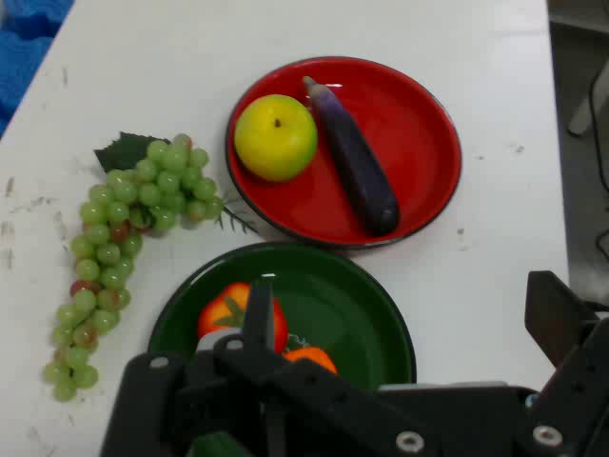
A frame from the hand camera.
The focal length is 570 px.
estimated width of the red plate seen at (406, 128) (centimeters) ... 24
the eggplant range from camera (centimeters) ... 56
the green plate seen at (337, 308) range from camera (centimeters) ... 52
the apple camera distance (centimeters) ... 55
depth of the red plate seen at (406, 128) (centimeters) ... 63
